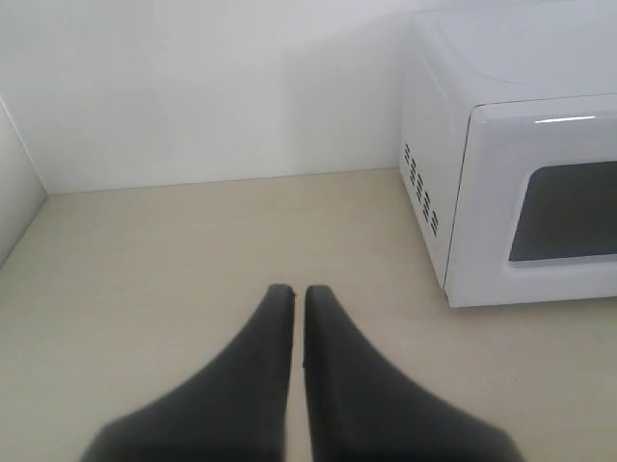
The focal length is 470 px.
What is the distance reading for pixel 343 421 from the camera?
0.059 meters

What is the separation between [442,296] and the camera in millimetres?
570

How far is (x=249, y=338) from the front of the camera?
0.088 meters

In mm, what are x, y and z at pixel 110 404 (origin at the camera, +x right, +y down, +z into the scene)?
(-203, 202, 496)

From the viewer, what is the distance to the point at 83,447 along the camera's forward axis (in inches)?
18.16

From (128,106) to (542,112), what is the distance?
0.554 meters

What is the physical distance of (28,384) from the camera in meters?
0.522

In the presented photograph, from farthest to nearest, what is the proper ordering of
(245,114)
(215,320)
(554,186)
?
(245,114) → (215,320) → (554,186)

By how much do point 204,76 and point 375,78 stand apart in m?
0.243

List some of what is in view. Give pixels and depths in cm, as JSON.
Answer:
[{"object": "microwave", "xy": [501, 78], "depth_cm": 44.8}, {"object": "white wall", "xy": [194, 87], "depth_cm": 68.4}]

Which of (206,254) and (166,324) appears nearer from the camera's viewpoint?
(166,324)

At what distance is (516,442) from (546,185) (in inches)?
9.19

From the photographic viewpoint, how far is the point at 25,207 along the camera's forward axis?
745 millimetres

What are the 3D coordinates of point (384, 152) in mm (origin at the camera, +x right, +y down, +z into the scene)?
(125, -92, 765)

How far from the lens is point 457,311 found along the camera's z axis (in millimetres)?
551

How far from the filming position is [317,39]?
64.6 centimetres

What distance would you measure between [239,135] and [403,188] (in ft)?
0.884

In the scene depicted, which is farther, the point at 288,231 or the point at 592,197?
the point at 288,231
